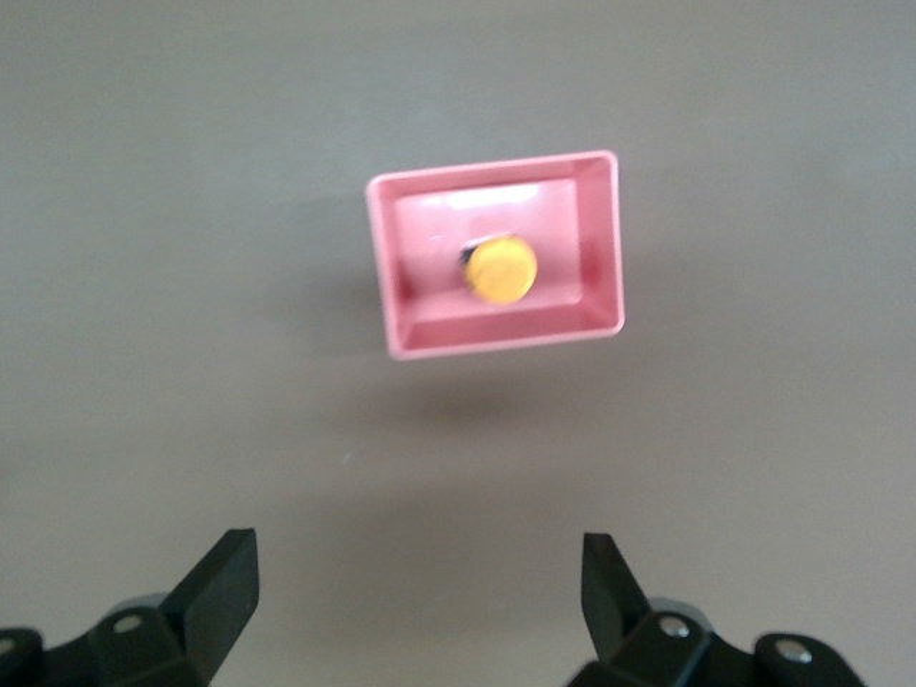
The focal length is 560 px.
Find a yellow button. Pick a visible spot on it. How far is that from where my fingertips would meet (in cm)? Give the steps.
Where the fingertips would meet: pixel (425, 547), depth ≈ 16.4 cm
Yellow button: pixel (501, 268), depth ≈ 32.0 cm
Forward = object depth - fingertip depth = 32.0 - 16.4 = 15.6 cm
Right of the fingertips ≈ 3.4 cm
Down from the fingertips ≈ -10.4 cm
Distance = √(forward² + right² + down²) = √(15.6² + 3.4² + (-10.4)²) = 19.1 cm
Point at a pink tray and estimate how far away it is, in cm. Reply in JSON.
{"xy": [554, 201], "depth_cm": 39.0}
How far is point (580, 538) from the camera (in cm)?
45.2
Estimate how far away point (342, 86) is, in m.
0.37
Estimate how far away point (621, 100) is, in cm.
38.0
